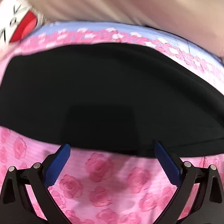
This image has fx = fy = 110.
Question: For this image, determine the depth of the pink rose-print bedsheet seen at (105, 182). Measure in cm. Round it. Format: JSON
Answer: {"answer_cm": 12}

Question: Estimate how far from the lens the surface at (161, 98) is. Measure in cm. Round it. Format: JSON
Answer: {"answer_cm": 16}

Question: Work out how far the surface at (88, 98) is from the camera's viewpoint. Measure in cm. Round it. Format: JSON
Answer: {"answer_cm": 16}

Question: how far between the pink rose-print bedsheet seen at (105, 182) and the black pants seen at (103, 96)
Measure in cm. Round it. Format: JSON
Answer: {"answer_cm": 12}

Question: How far away does the surface at (56, 79) sit from the point where this was shot, in cm? Round it. Format: JSON
Answer: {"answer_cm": 17}

